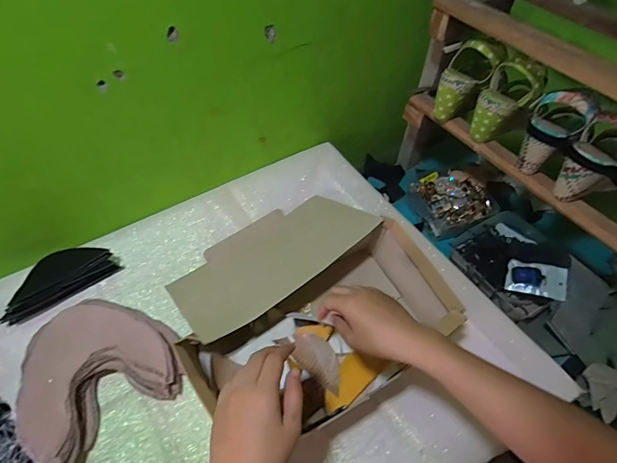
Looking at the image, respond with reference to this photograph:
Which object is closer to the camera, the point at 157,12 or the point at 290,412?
the point at 290,412

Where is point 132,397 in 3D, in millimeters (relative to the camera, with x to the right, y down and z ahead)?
(-237, 222, 523)

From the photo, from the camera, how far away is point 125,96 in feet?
1.723

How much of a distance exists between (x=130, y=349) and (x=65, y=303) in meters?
0.155

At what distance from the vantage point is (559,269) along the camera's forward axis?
0.706 meters

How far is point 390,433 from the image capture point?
51.5 cm

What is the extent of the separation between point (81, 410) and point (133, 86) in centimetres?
42.9

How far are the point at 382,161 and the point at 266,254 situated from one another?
1.634 feet

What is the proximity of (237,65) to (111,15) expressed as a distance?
7.08 inches

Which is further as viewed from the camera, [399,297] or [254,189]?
[254,189]

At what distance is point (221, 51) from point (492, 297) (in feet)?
2.046

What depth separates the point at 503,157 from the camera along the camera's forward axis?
25.96 inches

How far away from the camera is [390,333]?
0.393 m

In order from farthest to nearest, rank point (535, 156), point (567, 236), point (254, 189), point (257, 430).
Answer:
point (567, 236), point (254, 189), point (535, 156), point (257, 430)

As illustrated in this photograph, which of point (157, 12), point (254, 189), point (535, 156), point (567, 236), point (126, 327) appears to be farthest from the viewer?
point (567, 236)

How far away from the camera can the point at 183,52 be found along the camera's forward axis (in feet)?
1.719

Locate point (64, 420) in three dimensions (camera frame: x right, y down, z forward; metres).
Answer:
(-0.289, 0.223, 0.464)

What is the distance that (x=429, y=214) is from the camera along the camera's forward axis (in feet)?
2.747

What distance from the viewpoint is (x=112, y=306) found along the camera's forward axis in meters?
0.557

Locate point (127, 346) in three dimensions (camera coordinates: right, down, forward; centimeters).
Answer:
(-24.4, 15.4, 52.4)

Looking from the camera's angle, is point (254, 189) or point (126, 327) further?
point (254, 189)

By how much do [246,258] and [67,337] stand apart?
26.8 centimetres

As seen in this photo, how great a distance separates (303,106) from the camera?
74.3 centimetres
